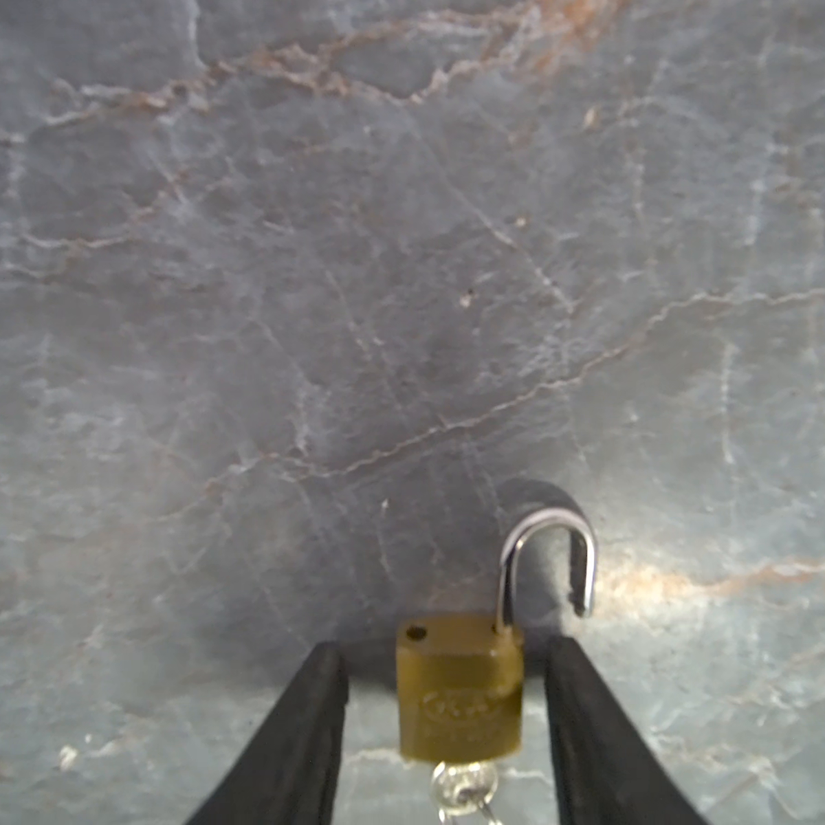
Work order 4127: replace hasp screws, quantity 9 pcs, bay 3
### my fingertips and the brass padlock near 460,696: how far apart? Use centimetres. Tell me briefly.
My estimate: 0.7 cm.

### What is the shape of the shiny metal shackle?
A hook, like an upside-down J

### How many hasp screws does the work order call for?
9 pcs

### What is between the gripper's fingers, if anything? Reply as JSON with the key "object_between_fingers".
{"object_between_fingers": "padlock"}

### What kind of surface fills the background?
Grey veined stone, like marble

